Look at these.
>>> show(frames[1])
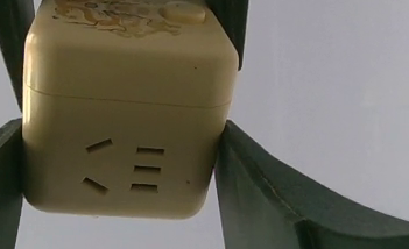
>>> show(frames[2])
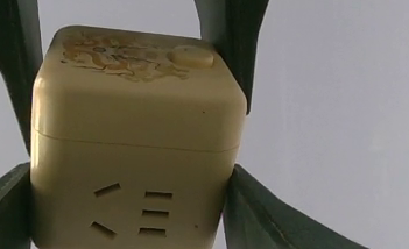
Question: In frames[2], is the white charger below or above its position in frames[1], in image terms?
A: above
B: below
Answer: B

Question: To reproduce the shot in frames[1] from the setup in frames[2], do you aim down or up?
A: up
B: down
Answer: B

